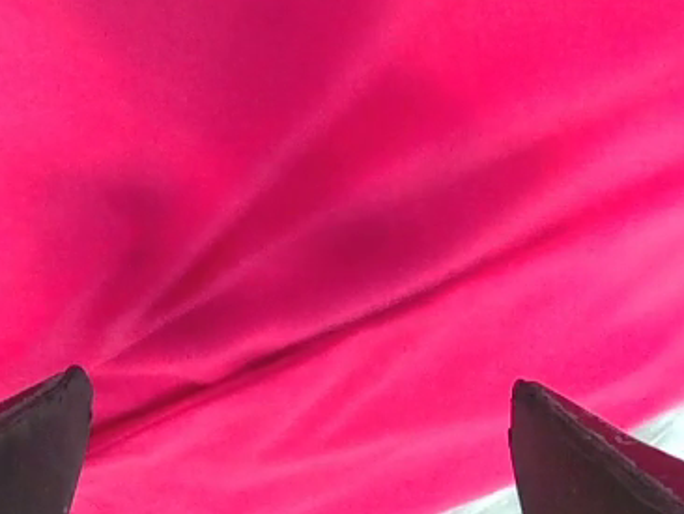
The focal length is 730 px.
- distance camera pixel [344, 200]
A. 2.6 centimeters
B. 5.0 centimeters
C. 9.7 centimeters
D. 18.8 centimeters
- D. 18.8 centimeters
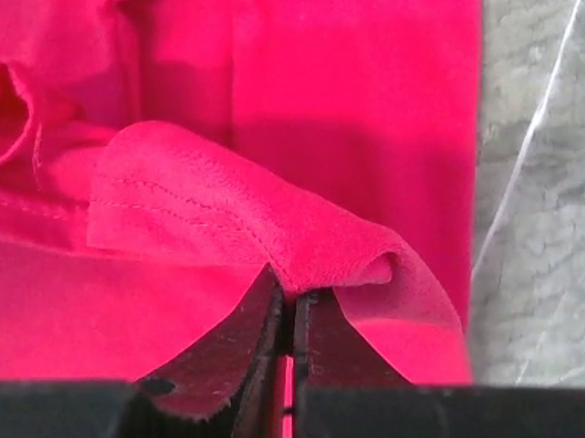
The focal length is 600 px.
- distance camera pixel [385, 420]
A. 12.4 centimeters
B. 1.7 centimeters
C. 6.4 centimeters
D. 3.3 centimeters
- D. 3.3 centimeters
